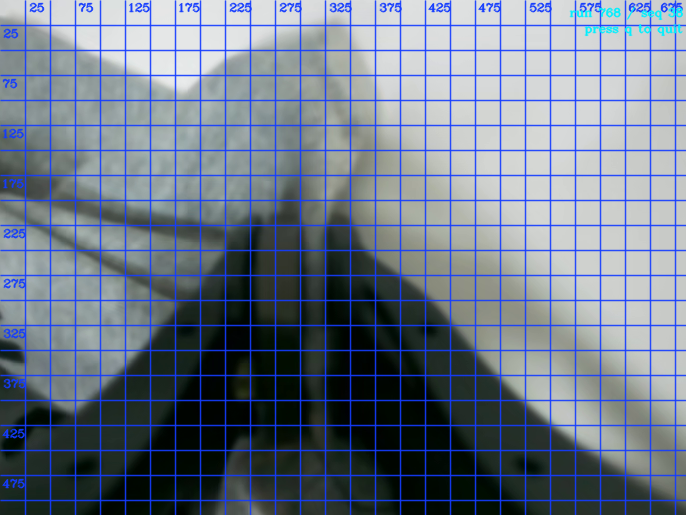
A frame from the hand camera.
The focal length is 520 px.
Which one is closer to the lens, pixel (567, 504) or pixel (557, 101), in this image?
Pixel (567, 504) is in front.

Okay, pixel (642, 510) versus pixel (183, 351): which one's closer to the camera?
Pixel (642, 510), I think.

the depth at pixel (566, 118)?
It's about 5.3 inches away.

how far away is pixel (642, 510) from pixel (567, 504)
Roughly 0.3 inches in a straight line.

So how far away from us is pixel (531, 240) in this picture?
5.4 inches, roughly.

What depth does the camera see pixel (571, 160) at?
It's 5.3 inches away.

